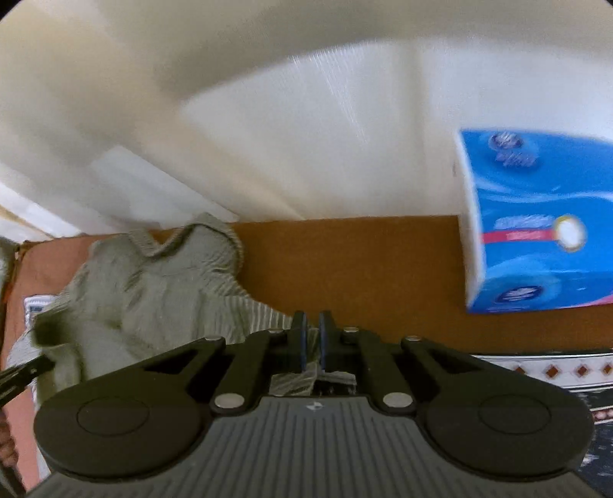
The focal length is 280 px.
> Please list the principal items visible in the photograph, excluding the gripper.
Grey garment, blue box, patterned dark fabric, pale glossy material
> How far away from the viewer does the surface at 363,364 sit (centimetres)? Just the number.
7.3
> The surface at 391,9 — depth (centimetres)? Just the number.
9.4
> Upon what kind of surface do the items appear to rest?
A flat brown surface
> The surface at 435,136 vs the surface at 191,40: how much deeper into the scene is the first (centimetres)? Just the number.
4.6
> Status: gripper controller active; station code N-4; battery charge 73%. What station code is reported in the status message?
N-4
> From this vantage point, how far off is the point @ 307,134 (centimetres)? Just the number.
18.0
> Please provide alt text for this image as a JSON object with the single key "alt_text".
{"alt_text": "A view past a black gripper of a grey garment and a blue box on a brown surface, with pale glossy material behind them."}
